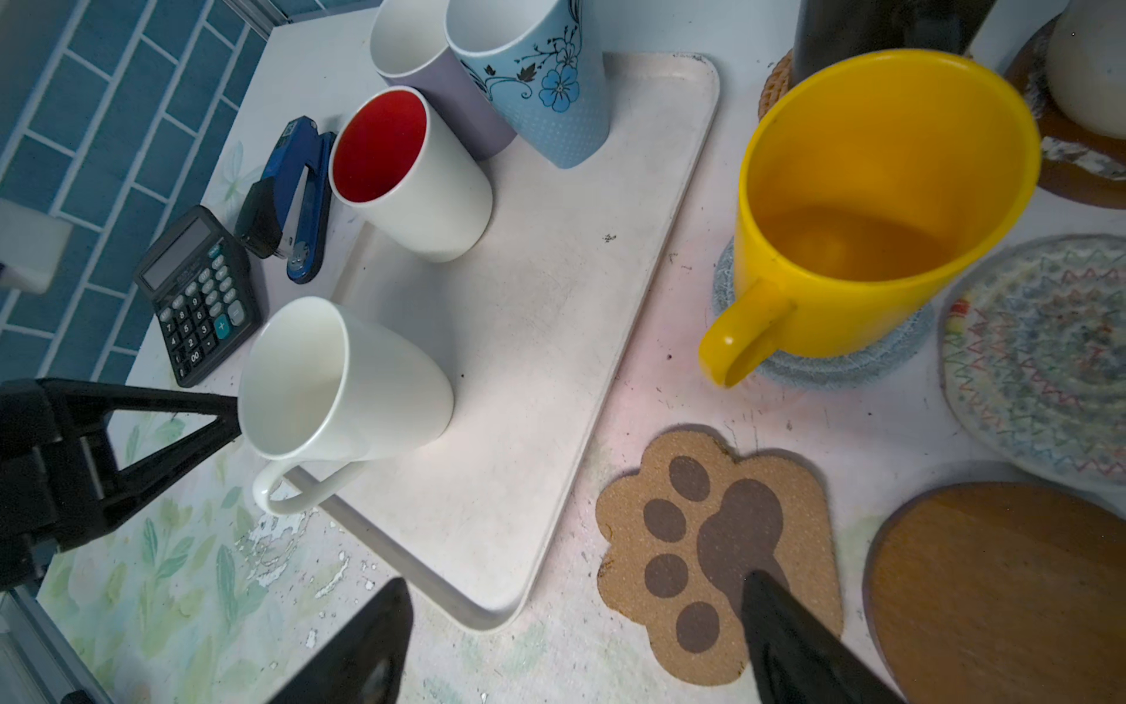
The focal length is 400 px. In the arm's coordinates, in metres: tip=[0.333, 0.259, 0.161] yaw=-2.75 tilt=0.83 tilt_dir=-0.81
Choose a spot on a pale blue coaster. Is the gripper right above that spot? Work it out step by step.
Pale blue coaster: at (841, 365)
Where the gripper would land: (663, 536)
Error right in the image ≈ 0.098 m
Error up in the image ≈ 0.081 m
Image right, in the arm's axes = (cos(yaw), sin(yaw)) = (cos(-2.75), sin(-2.75)) = (-0.924, -0.382)
Image up, in the arm's axes = (-sin(yaw), cos(yaw)) = (0.382, -0.924)
Move = error right × image right + error up × image up = 0.098 × (-0.924, -0.382) + 0.081 × (0.382, -0.924) = (-0.060, -0.112) m
Goal = tip + move = (0.333, 0.259) + (-0.060, -0.112) = (0.273, 0.147) m
Length of the move = √((-0.060)² + (-0.112)²) = 0.127 m
Lined up (within 0.02 m)? 0.127 ≥ 0.02, so no
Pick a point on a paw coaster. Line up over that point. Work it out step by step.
Paw coaster: at (719, 535)
Where the gripper would land: (663, 536)
Error right in the image ≈ 0.029 m
Error up in the image ≈ 0.001 m
Image right, in the arm's axes = (cos(yaw), sin(yaw)) = (cos(-2.75), sin(-2.75)) = (-0.924, -0.382)
Image up, in the arm's axes = (-sin(yaw), cos(yaw)) = (0.382, -0.924)
Move = error right × image right + error up × image up = 0.029 × (-0.924, -0.382) + 0.001 × (0.382, -0.924) = (-0.026, -0.012) m
Goal = tip + move = (0.333, 0.259) + (-0.026, -0.012) = (0.307, 0.247) m
Length of the move = √((-0.026)² + (-0.012)²) = 0.029 m
Already lined up (within 0.02 m)? 0.029 ≥ 0.02, so no
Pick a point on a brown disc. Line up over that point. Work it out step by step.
Brown disc: at (1004, 591)
Where the gripper would land: (663, 536)
Error right in the image ≈ 0.140 m
Error up in the image ≈ -0.017 m
Image right, in the arm's axes = (cos(yaw), sin(yaw)) = (cos(-2.75), sin(-2.75)) = (-0.924, -0.382)
Image up, in the arm's axes = (-sin(yaw), cos(yaw)) = (0.382, -0.924)
Move = error right × image right + error up × image up = 0.140 × (-0.924, -0.382) + (-0.017) × (0.382, -0.924) = (-0.136, -0.038) m
Goal = tip + move = (0.333, 0.259) + (-0.136, -0.038) = (0.197, 0.221) m
Length of the move = √((-0.136)² + (-0.038)²) = 0.141 m
Already lined up (within 0.02 m)? 0.141 ≥ 0.02, so no
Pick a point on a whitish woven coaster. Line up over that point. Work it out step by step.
Whitish woven coaster: at (1035, 354)
Where the gripper would land: (663, 536)
Error right in the image ≈ 0.175 m
Error up in the image ≈ 0.077 m
Image right, in the arm's axes = (cos(yaw), sin(yaw)) = (cos(-2.75), sin(-2.75)) = (-0.924, -0.382)
Image up, in the arm's axes = (-sin(yaw), cos(yaw)) = (0.382, -0.924)
Move = error right × image right + error up × image up = 0.175 × (-0.924, -0.382) + 0.077 × (0.382, -0.924) = (-0.132, -0.138) m
Goal = tip + move = (0.333, 0.259) + (-0.132, -0.138) = (0.201, 0.121) m
Length of the move = √((-0.132)² + (-0.138)²) = 0.191 m
Already lined up (within 0.02 m)? 0.191 ≥ 0.02, so no
